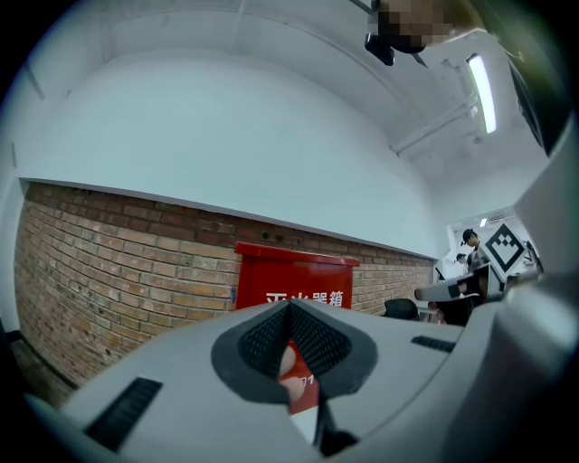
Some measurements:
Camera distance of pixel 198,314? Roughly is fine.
49 centimetres

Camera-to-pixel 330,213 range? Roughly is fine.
71 centimetres

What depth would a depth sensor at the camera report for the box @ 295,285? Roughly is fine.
30 centimetres

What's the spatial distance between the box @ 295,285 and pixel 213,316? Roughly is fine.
49 centimetres

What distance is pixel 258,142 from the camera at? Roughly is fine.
61 centimetres

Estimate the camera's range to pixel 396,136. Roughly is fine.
146 centimetres

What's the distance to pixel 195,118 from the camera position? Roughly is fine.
49 centimetres

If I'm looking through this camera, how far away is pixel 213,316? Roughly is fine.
51 centimetres

